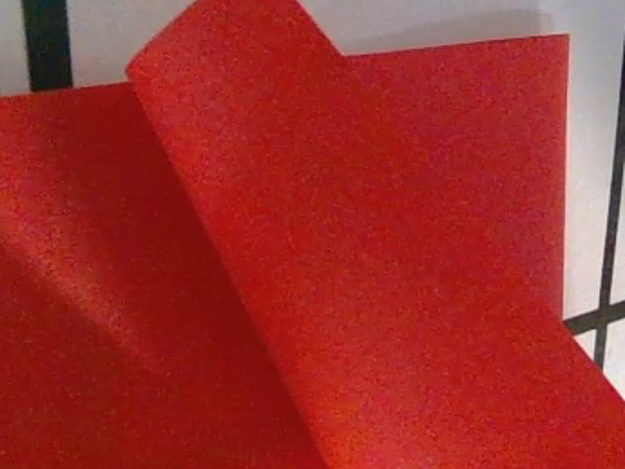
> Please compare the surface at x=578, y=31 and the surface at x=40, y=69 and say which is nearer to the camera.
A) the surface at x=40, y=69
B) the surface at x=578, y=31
A)
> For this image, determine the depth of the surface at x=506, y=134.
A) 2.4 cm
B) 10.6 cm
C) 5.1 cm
B)
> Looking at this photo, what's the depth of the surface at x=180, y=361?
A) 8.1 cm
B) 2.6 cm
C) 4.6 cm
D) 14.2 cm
A)
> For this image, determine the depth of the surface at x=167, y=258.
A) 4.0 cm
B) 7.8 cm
B)
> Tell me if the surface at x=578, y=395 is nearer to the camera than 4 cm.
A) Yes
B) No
B)
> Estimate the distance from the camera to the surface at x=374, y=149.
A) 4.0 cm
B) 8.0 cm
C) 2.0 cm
B)
